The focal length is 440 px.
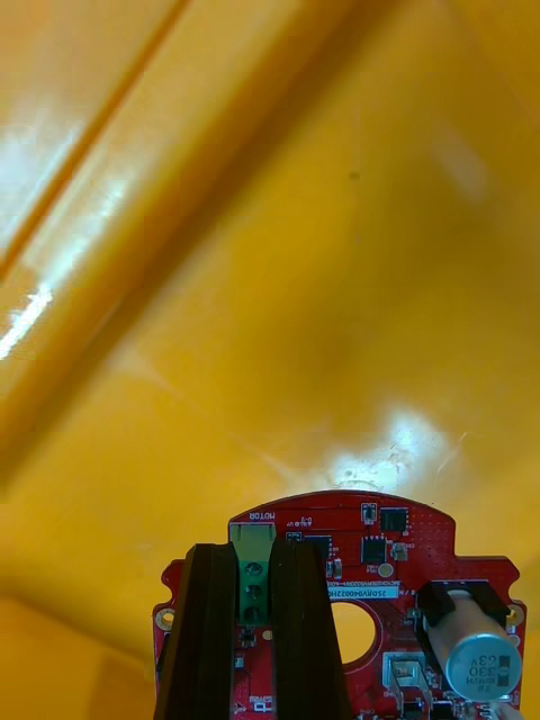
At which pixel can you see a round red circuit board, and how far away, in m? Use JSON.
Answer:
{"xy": [383, 584], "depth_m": 0.119}

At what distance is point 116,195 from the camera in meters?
0.15

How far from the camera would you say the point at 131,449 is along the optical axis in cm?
18.4

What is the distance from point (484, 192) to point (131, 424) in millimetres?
156

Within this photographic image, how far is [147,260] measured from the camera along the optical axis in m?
0.15

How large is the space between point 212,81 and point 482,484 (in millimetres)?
191

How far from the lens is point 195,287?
0.521 feet

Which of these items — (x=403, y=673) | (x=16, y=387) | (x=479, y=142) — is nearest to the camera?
(x=403, y=673)

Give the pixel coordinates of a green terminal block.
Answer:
(253,563)

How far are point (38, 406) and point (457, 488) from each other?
18.2 cm

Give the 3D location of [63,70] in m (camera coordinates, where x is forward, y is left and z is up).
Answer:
(0.132, 0.059, 0.084)

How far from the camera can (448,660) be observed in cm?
10.3

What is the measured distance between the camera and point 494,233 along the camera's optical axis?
0.502 feet

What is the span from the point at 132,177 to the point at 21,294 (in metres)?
0.06

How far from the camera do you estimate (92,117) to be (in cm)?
13.7

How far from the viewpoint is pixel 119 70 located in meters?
0.13

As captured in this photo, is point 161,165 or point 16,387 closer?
point 161,165

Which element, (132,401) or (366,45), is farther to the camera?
(132,401)

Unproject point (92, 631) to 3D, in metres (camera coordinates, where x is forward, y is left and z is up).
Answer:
(0.228, 0.087, -0.148)
